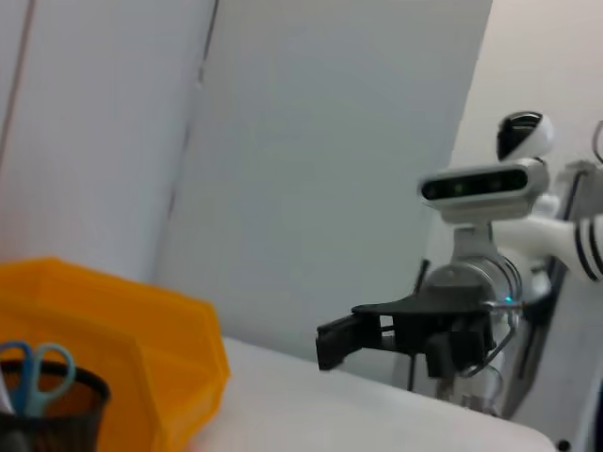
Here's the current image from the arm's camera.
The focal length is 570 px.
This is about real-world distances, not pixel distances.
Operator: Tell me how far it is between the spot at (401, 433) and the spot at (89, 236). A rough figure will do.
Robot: 44 cm
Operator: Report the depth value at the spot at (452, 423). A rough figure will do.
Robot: 73 cm
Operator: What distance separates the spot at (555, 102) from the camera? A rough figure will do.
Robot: 252 cm
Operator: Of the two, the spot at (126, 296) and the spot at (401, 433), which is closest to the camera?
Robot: the spot at (126, 296)
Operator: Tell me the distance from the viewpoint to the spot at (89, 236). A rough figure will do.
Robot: 71 cm
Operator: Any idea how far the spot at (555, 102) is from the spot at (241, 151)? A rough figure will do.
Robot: 206 cm
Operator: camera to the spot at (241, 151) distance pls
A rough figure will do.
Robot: 91 cm
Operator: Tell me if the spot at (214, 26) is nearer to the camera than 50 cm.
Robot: no
